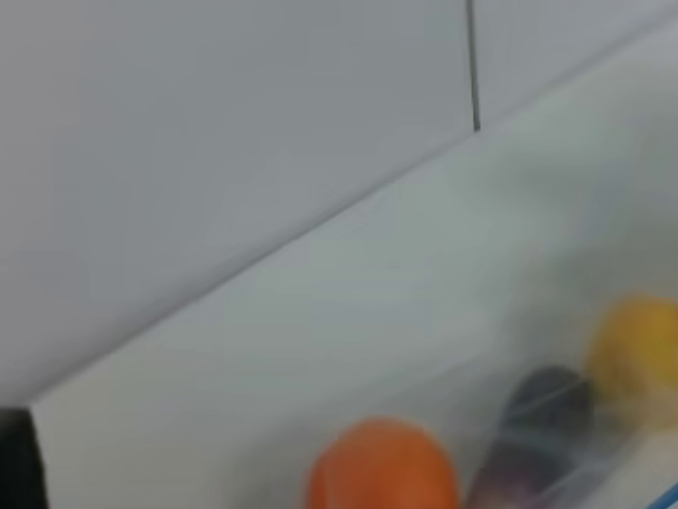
<question>Please give distance of the point at (242, 283) from the bag at (566, 499). A rough figure will do.</question>
<answer>Approx. 28 cm.</answer>
<question>Quick one: how much further out is the point at (244, 417) than the bag at (566, 499)? A rough figure will do.</question>
<answer>Approx. 10 cm.</answer>
<question>Tell me the distance from the camera to the point at (445, 379). A rough figure will do.</question>
<answer>Approx. 67 cm.</answer>
<question>Estimate the camera's range to the point at (605, 365). A rough figure will do.</question>
<answer>Approx. 63 cm.</answer>
<question>please estimate depth for the point at (66, 210)
A rough figure will do.</question>
<answer>Approx. 65 cm.</answer>
